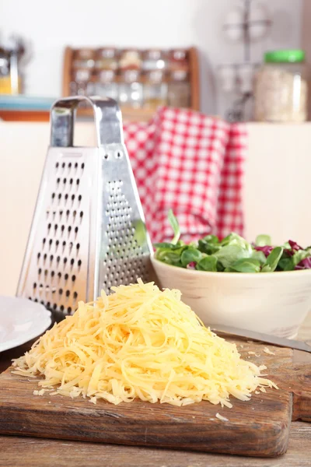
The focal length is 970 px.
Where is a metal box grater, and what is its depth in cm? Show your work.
Pixel: (84, 215)
Edges: (70, 313), (98, 98)
Size in pixels = √((98 - 70)² + (313 - 98)²) = 217 px
Real size ≈ 20.4 cm
Distance from the camera = focal length × real size / size in pixels = 970 × 20.4 / 217 = 91.2 cm
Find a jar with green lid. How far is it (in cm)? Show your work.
Pixel: (281, 87)
Edges: (277, 121), (287, 50)
Size in pixels = √((287 - 277)² + (121 - 50)²) = 72 px
Real size ≈ 13.1 cm
Distance from the camera = focal length × real size / size in pixels = 970 × 13.1 / 72 = 176.5 cm
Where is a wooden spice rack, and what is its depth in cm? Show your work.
Pixel: (140, 110)
Edges: (62, 87), (199, 89)
Size in pixels = √((199 - 62)² + (89 - 87)²) = 137 px
Real size ≈ 34.2 cm
Distance from the camera = focal length × real size / size in pixels = 970 × 34.2 / 137 = 242.1 cm
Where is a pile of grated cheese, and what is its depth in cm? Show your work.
Pixel: (139, 352)
Edges: (34, 345), (263, 368)
Size in pixels = √((263 - 34)² + (368 - 345)²) = 230 px
Real size ≈ 18.7 cm
Distance from the camera = focal length × real size / size in pixels = 970 × 18.7 / 230 = 78.9 cm
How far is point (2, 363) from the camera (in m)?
0.846
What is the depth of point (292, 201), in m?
1.519
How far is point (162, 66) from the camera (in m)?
2.469
